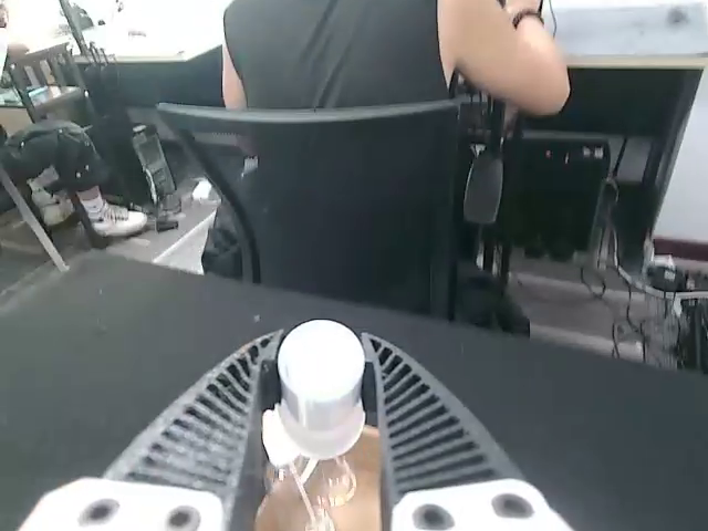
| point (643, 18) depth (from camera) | 1412 millimetres. |
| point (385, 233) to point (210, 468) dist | 634 millimetres. |
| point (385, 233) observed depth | 711 millimetres. |
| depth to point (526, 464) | 421 millimetres. |
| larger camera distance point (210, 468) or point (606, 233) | Point (606, 233). |
